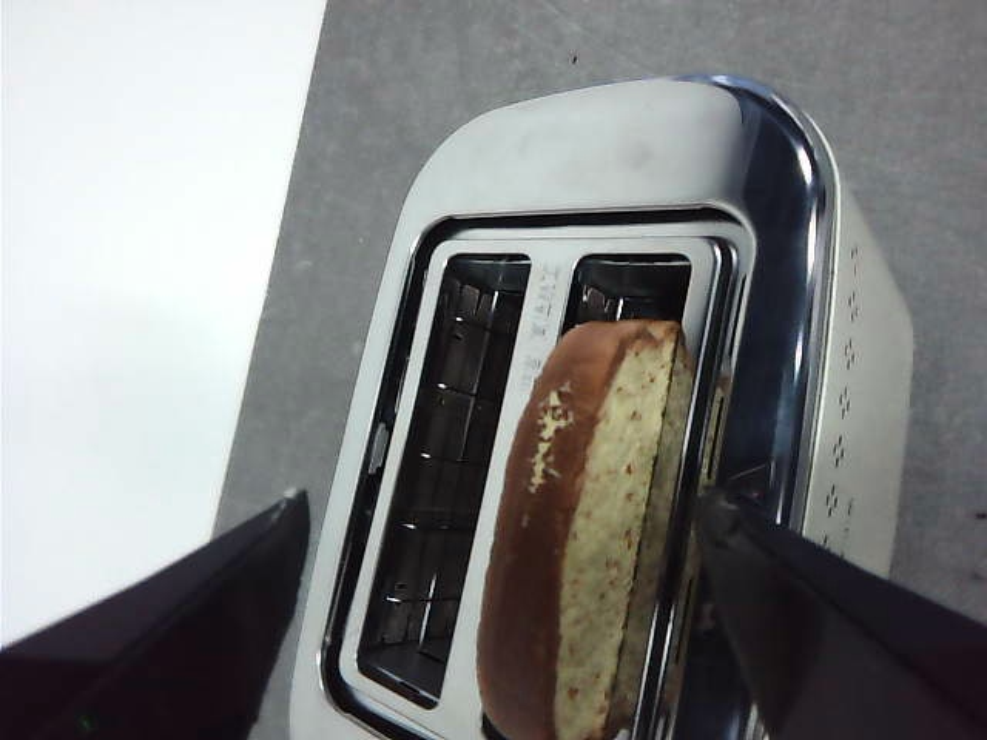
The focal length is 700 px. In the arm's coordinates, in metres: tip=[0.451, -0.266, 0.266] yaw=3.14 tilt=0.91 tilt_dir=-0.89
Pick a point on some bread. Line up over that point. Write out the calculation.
Bread: at (580, 463)
Where the gripper would land: (569, 519)
Error right in the picture ≈ 0.004 m
Error up in the picture ≈ 0.011 m
Picture right, in the arm's axes = (cos(yaw), sin(yaw)) = (cos(3.14), sin(3.14)) = (-1.000, 0.002)
Picture up, in the arm's axes = (-sin(yaw), cos(yaw)) = (-0.002, -1.000)
Move = error right * picture right + error up * picture up = 0.004 * (-1.000, 0.002) + 0.011 * (-0.002, -1.000) = (-0.004, -0.011) m
Target = tip + move = (0.451, -0.266) + (-0.004, -0.011) = (0.447, -0.277) m
Distance to move = sqrt((-0.004)^2 + (-0.011)^2) = 0.012 m
Already lined up (within 0.02 m)? 0.012 < 0.02, so yes
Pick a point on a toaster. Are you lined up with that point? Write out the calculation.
Toaster: at (683, 199)
Where the gripper would land: (569, 519)
Error right in the picture ≈ 0.015 m
Error up in the picture ≈ 0.089 m
Picture right, in the arm's axes = (cos(yaw), sin(yaw)) = (cos(3.14), sin(3.14)) = (-1.000, 0.002)
Picture up, in the arm's axes = (-sin(yaw), cos(yaw)) = (-0.002, -1.000)
Move = error right * picture right + error up * picture up = 0.015 * (-1.000, 0.002) + 0.089 * (-0.002, -1.000) = (-0.015, -0.089) m
Target = tip + move = (0.451, -0.266) + (-0.015, -0.089) = (0.436, -0.355) m
Distance to move = sqrt((-0.015)^2 + (-0.089)^2) = 0.090 m
Lined up (within 0.02 m)? 0.090 >= 0.02, so no
